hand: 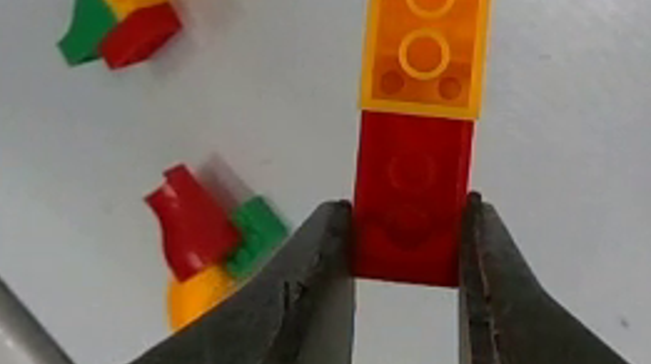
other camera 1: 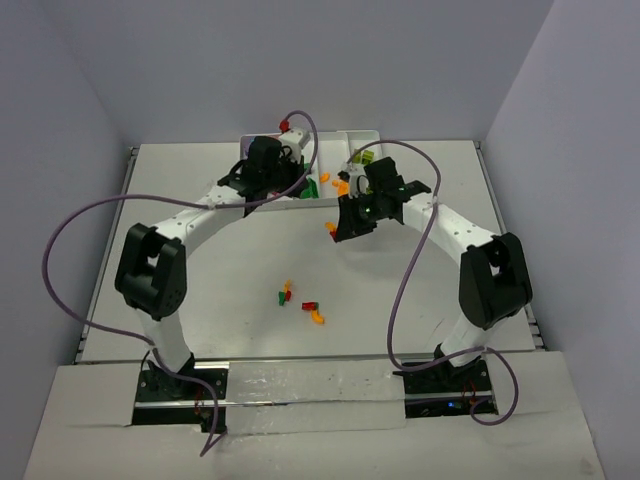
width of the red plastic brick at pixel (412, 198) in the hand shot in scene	15 millimetres
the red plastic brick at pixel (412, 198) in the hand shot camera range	136 millimetres
